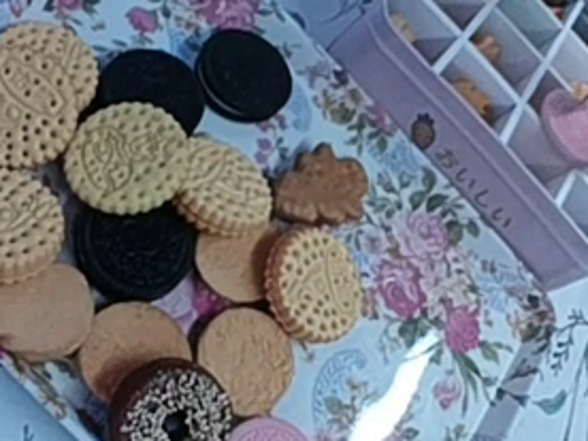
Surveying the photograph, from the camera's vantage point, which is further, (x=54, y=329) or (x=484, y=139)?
(x=484, y=139)

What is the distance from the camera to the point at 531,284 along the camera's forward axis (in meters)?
0.37

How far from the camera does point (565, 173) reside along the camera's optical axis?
14.21 inches

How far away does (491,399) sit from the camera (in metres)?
0.34

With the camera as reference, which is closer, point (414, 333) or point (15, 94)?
point (15, 94)

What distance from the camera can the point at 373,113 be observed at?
1.170 ft

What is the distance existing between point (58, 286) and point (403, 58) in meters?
0.18

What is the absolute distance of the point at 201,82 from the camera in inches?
12.46

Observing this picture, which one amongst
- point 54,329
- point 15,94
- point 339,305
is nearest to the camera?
point 54,329

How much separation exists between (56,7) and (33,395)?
169 millimetres

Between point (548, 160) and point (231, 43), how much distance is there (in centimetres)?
17.4

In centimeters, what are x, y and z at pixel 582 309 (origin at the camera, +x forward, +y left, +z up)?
(40.4, -17.0, -5.4)

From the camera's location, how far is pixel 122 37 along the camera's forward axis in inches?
12.37

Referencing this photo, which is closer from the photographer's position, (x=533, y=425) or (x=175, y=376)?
(x=175, y=376)

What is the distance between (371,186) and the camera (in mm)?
353

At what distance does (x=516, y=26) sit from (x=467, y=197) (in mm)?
130

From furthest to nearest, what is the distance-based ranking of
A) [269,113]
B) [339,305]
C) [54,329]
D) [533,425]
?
[533,425], [269,113], [339,305], [54,329]

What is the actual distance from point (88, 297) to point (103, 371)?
0.091 ft

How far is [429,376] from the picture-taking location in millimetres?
329

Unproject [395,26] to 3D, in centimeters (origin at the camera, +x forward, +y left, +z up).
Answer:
(32.2, -4.7, 8.8)

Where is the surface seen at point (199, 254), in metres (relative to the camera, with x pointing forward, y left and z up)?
(0.285, 0.037, -0.014)

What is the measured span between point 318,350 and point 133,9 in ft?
0.58

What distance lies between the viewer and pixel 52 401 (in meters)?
0.23
